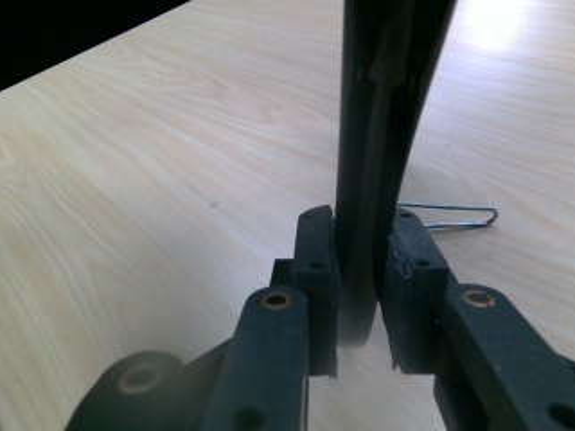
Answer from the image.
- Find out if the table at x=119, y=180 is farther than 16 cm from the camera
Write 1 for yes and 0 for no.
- 1
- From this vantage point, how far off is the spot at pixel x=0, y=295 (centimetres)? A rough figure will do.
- 26 cm
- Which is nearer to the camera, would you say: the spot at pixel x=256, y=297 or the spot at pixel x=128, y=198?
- the spot at pixel x=256, y=297
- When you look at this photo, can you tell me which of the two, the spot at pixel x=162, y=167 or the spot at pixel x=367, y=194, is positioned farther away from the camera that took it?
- the spot at pixel x=162, y=167
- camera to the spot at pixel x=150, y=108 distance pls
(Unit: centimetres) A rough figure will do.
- 39 cm
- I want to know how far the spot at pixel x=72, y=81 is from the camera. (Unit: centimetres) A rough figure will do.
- 48 cm
